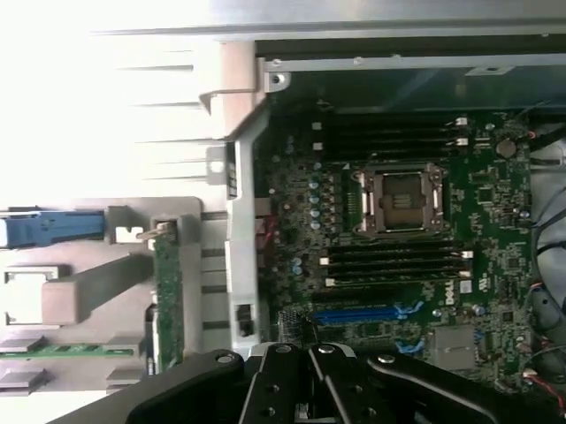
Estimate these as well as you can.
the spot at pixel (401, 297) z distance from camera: 37 centimeters.
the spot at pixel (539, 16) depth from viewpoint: 37 centimeters.
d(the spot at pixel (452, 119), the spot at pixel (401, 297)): 19 centimeters.
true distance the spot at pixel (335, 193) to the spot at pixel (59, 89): 31 centimeters.
